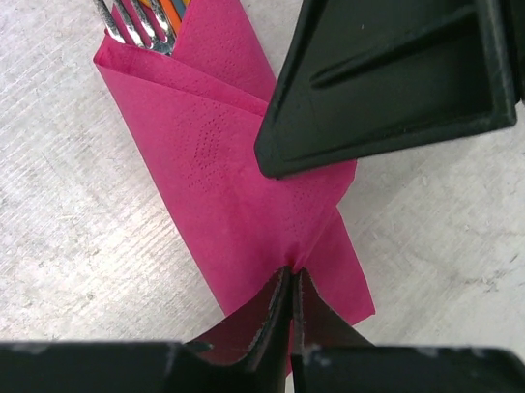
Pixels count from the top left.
- In this photo, is the gripper on the right or the left side of the napkin near (191, 105)?
- right
- How should the silver fork near (161, 45) be displaced, using the camera's left/right, up/down and forward/back directions, so that it sits where the napkin near (191, 105) is? (Unit: centimetres)
- 1.8 cm right; 3.2 cm down; 1.1 cm back
